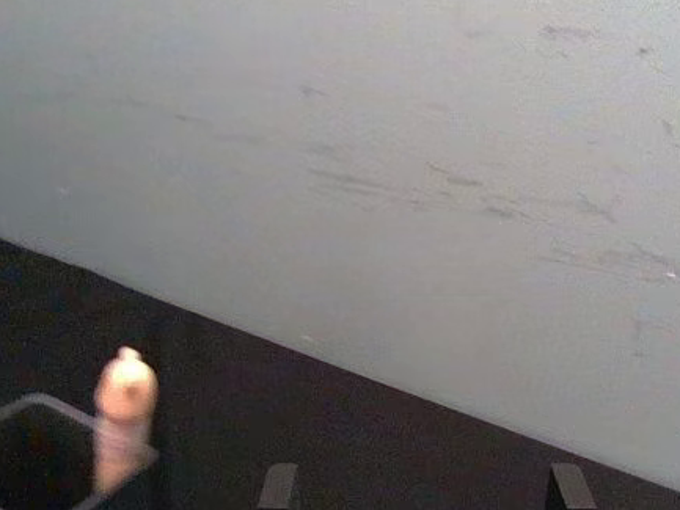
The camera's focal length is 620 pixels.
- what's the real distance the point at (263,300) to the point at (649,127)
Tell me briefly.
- Around 33.6 cm.
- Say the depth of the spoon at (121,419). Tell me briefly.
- That's 20.6 cm.
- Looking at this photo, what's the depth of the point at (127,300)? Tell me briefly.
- Its depth is about 58.4 cm.
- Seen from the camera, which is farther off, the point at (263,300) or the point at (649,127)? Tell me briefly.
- The point at (263,300) sits farther back.
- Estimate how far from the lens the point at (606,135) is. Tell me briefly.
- Roughly 37.4 cm from the viewpoint.
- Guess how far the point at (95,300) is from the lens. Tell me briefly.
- The point at (95,300) sits about 57.8 cm away.
